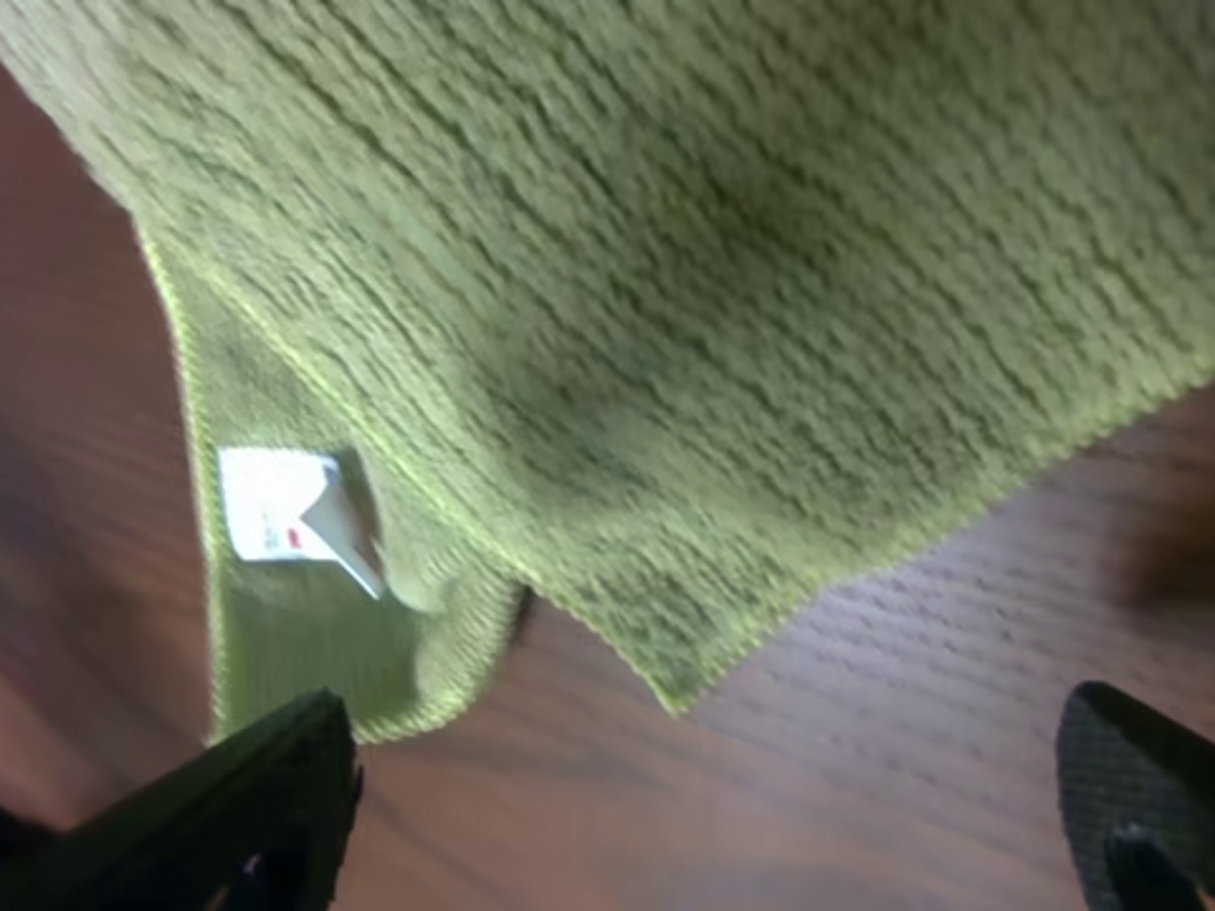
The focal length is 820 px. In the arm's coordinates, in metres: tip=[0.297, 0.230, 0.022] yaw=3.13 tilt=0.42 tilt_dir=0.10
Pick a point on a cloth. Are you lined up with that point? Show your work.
Cloth: pixel (702, 277)
Spot straight below the gripper: (786, 589)
Offset right in the picture ≈ -0.011 m
Offset up in the picture ≈ 0.048 m
Picture right, in the arm's axes = (cos(yaw), sin(yaw)) = (cos(3.13), sin(3.13)) = (-1.000, 0.012)
Picture up, in the arm's axes = (-sin(yaw), cos(yaw)) = (-0.012, -1.000)
Move = offset right × picture right + offset up × picture up = -0.011 × (-1.000, 0.012) + 0.048 × (-0.012, -1.000) = (0.010, -0.048) m
Goal = tip + move = (0.297, 0.230) + (0.010, -0.048) = (0.307, 0.182) m
Length of the move = √(0.010² + (-0.048)²) = 0.049 m
Lined up (within 0.02 m)? 0.049 ≥ 0.02, so no
